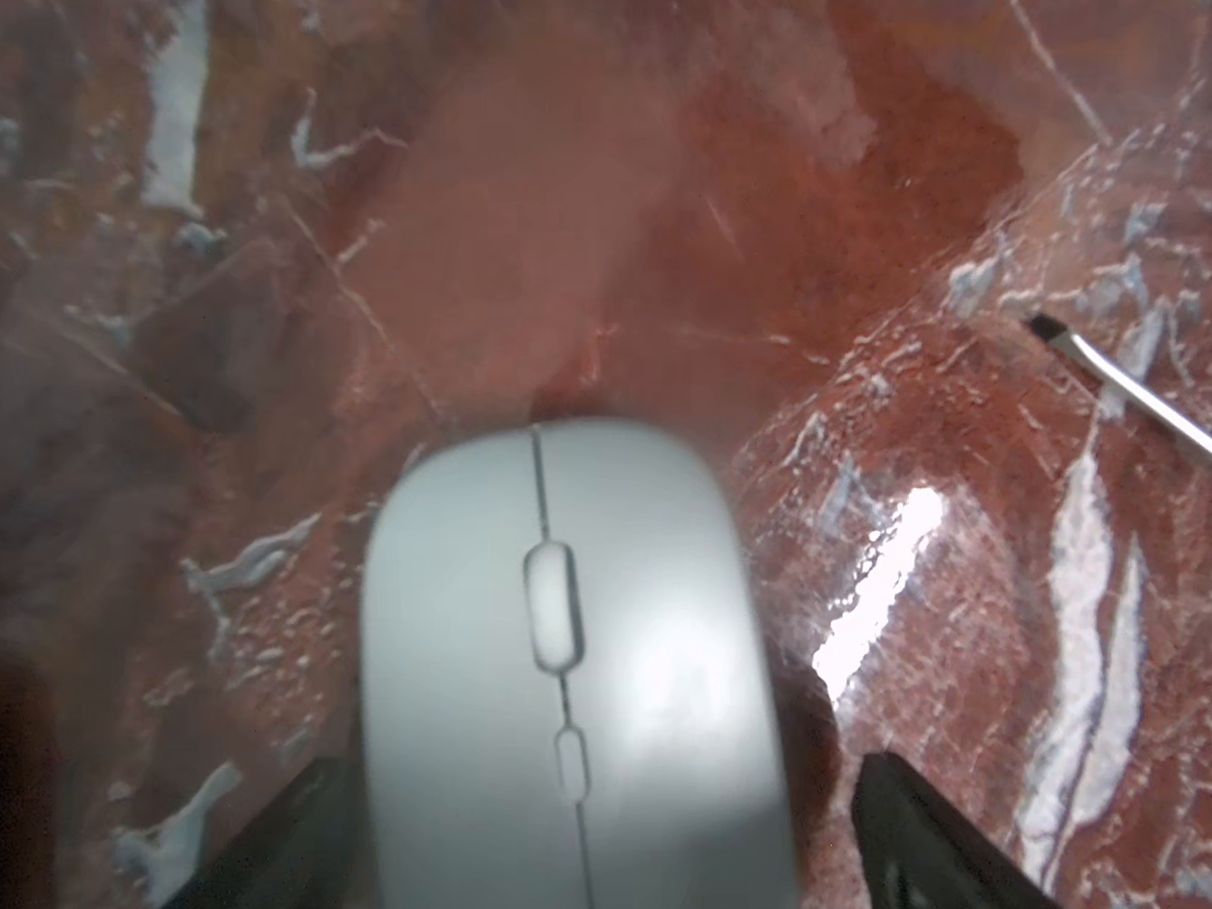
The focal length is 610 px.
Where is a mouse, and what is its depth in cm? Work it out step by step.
Position in the image: (577, 774)
Endpoints: (362, 731), (771, 690)
Apparent span = sqrt((771 - 362)^2 + (731 - 690)^2) = 411 px
True span ≈ 5.7 cm
Depth = focal length * true span / apparent span = 610 * 5.7 / 411 = 8.5 cm
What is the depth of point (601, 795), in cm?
8.2
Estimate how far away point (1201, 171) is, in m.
0.11
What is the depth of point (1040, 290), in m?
0.11
